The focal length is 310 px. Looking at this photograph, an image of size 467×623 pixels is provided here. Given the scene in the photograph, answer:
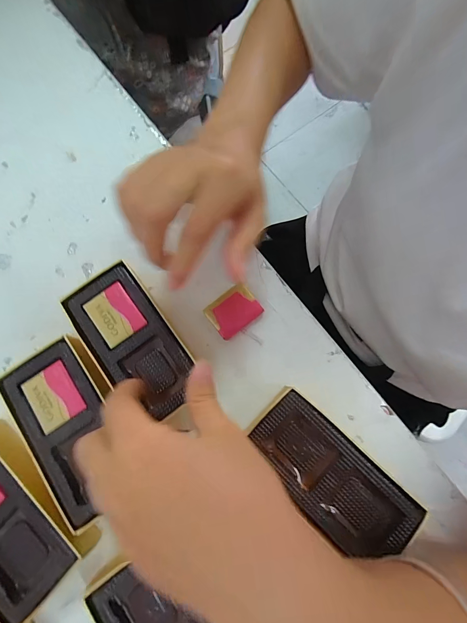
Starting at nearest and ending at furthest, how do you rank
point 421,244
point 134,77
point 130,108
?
point 421,244, point 130,108, point 134,77

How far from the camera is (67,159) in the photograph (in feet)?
0.93

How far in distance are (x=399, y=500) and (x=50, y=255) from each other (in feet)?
1.04

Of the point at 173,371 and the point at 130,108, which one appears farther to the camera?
the point at 130,108

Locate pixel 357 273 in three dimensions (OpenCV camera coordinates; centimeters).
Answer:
(11.6, -3.6, 28.9)

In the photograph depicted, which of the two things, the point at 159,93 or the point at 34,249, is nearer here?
the point at 34,249

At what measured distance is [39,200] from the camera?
27.4 centimetres

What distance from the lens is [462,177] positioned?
0.592 ft

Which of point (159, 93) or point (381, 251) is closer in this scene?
point (381, 251)

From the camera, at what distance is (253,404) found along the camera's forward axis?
0.23 meters

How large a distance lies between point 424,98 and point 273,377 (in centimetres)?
20.6

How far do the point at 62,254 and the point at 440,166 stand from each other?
0.28 metres

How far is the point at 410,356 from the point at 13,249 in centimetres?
35.7

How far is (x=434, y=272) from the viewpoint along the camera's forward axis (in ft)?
0.72

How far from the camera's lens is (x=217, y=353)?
24.9cm

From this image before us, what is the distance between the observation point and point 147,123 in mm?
293

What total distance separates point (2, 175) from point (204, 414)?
28.5cm

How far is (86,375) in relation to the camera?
0.705ft

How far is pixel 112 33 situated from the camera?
18.52 inches

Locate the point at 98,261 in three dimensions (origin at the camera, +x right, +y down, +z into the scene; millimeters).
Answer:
(-115, -42, 263)

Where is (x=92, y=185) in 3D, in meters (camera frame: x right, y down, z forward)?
(-0.127, -0.112, 0.277)

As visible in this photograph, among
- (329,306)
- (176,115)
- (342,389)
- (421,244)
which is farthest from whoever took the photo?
(176,115)

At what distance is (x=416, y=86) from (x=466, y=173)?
0.06 meters
